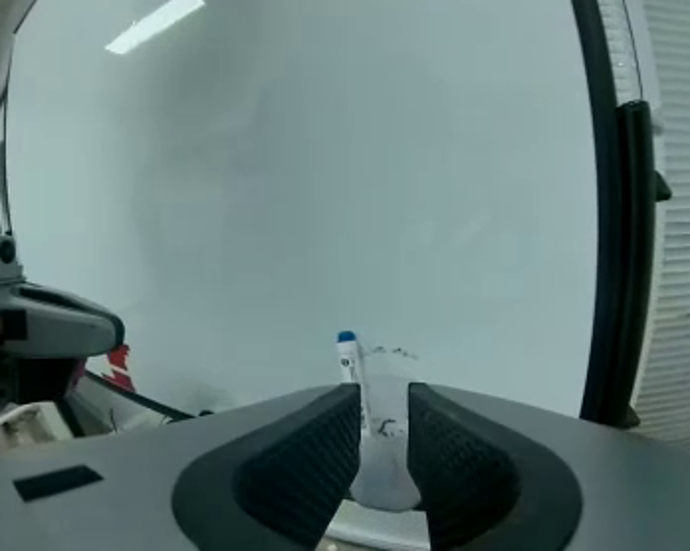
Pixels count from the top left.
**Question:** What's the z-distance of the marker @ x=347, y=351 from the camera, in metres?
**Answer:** The marker @ x=347, y=351 sits about 0.263 metres away.

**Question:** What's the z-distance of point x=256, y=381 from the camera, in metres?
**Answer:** Point x=256, y=381 sits about 0.319 metres away.

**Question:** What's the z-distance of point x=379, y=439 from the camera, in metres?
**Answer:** Point x=379, y=439 sits about 0.255 metres away.

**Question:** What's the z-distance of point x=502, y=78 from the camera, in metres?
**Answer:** Point x=502, y=78 sits about 0.157 metres away.

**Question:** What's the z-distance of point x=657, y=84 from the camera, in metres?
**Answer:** Point x=657, y=84 sits about 0.115 metres away.

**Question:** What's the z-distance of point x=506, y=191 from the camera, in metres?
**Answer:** Point x=506, y=191 sits about 0.179 metres away.

